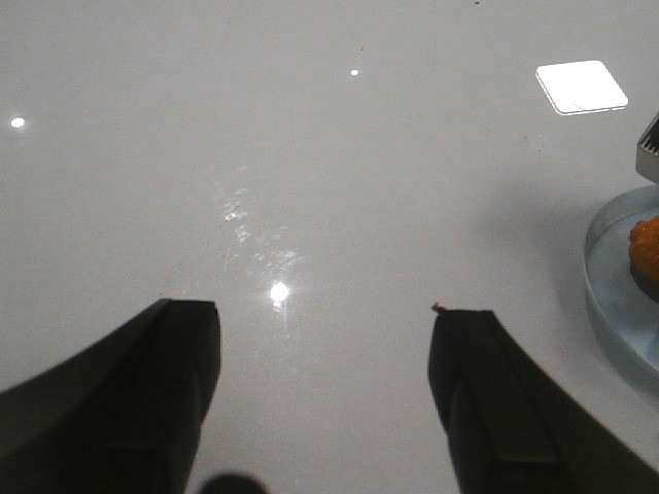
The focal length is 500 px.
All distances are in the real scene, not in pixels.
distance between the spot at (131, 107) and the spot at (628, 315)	19.2 inches
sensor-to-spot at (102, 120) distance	20.4 inches
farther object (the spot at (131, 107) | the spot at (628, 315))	The spot at (131, 107)
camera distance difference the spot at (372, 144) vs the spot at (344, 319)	4.3 inches
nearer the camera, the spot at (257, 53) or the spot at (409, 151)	The spot at (409, 151)
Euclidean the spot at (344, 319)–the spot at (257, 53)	13.8 inches
